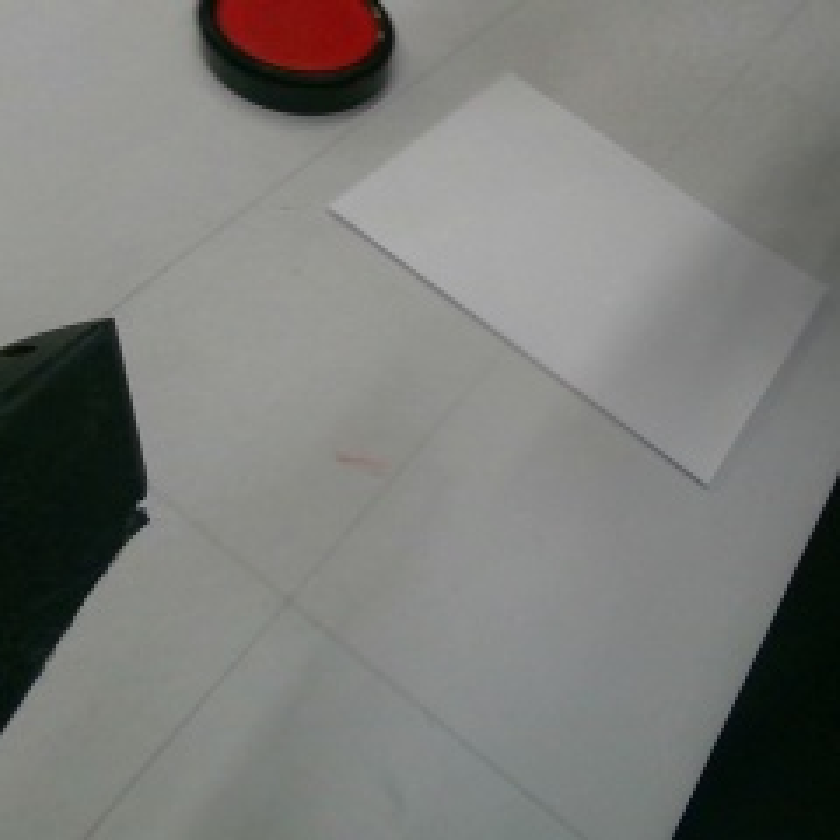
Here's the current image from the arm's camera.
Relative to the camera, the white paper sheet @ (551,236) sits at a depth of 26.2 cm.
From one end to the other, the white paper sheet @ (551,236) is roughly 14.8 cm.
